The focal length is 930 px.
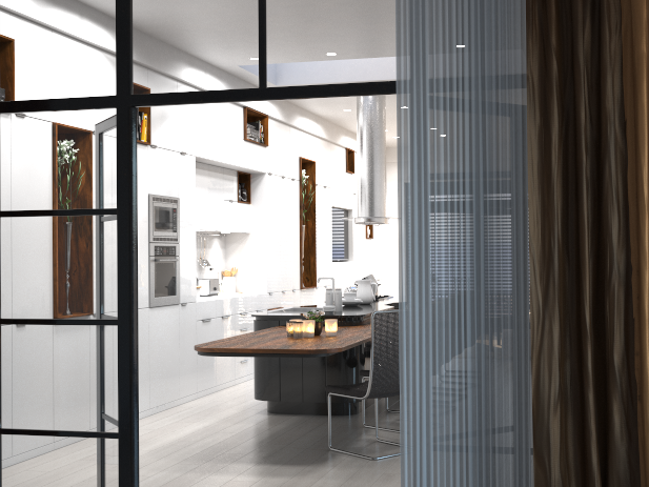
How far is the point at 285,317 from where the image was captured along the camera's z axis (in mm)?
8109

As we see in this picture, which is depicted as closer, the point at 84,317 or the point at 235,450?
the point at 84,317

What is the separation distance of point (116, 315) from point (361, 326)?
3762 mm

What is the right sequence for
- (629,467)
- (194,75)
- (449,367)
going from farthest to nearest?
(194,75)
(449,367)
(629,467)

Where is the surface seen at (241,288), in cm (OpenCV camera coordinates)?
(-99, 54, 1130)

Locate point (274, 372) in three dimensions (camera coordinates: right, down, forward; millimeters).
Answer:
(-435, 1125, 8153)

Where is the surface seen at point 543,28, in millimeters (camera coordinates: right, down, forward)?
(829, -813, 3488)

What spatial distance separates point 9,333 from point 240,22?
1840 millimetres

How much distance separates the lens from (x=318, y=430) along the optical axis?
24.5ft

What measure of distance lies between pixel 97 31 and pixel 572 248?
7.99ft

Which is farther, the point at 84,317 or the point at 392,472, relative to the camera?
the point at 392,472

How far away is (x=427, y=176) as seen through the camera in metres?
3.70

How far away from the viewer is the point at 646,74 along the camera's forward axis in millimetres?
3397

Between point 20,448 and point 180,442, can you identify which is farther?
point 180,442

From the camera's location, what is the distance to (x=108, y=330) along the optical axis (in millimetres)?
4401

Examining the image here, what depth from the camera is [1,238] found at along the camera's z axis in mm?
4572

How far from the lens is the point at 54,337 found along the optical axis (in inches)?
177

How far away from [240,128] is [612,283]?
7438mm

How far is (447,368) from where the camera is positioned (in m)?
3.69

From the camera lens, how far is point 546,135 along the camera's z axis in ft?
11.4

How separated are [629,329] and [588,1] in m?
1.25

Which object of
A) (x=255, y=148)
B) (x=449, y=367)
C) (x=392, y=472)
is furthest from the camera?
(x=255, y=148)

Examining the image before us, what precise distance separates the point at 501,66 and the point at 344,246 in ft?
36.7
